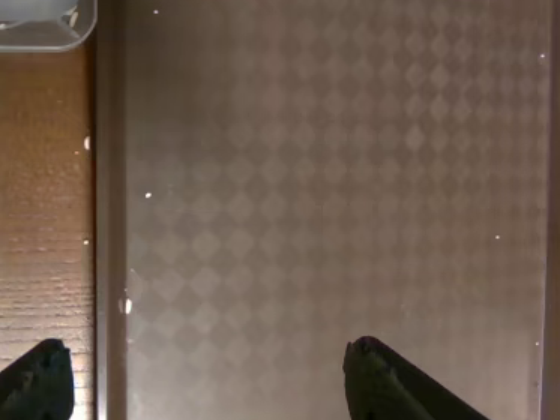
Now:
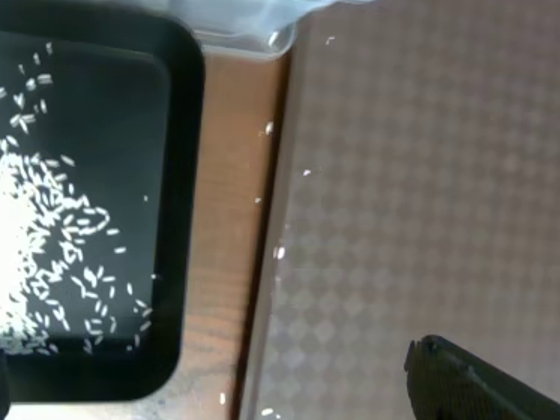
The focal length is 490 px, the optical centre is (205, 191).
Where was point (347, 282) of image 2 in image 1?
[226, 325]
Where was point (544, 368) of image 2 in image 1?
[479, 369]
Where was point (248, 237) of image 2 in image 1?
[80, 294]
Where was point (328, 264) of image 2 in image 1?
[196, 307]
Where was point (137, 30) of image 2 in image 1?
out of view
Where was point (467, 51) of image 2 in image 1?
[345, 4]
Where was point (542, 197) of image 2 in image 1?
[457, 172]
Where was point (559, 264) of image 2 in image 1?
[484, 248]
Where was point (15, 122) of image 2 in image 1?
out of view
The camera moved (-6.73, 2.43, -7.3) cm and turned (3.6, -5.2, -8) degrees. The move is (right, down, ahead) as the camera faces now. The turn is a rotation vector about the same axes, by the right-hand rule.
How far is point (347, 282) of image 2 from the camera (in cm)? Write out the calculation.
Same point in image 1: (226, 325)
Lens distortion: small
Corrected for the turn = (226, 325) rotated by (-3.6, 5.2, 8) degrees = (250, 364)
Shift in x = 250 - 347 = -97 px
Pixels from centre = 250 - 205 = 45 px
Depth = (focal length · move right - pixels from centre · move ahead) / shift = (490 · (-6.73) - 45 · (-7.3)) / (-97) = (-3297.7 - (-328.5)) / (-97) = -2969.2 / (-97) = 30.6 cm
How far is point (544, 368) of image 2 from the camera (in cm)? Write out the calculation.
Same point in image 1: (479, 369)
Lens distortion: small
Corrected for the turn = (479, 369) rotated by (-3.6, 5.2, 8) degrees = (517, 459)
Shift in y = 459 - 368 = 91 px
Pixels from centre = 459 - 191 = 268 px
Depth = (focal length · move down - pixels from centre · move ahead) / shift = (490 · 2.43 - 268 · (-7.3)) / 91 = (1190.7 - (-1956.4)) / 91 = 3147.1 / 91 = 34.6 cm
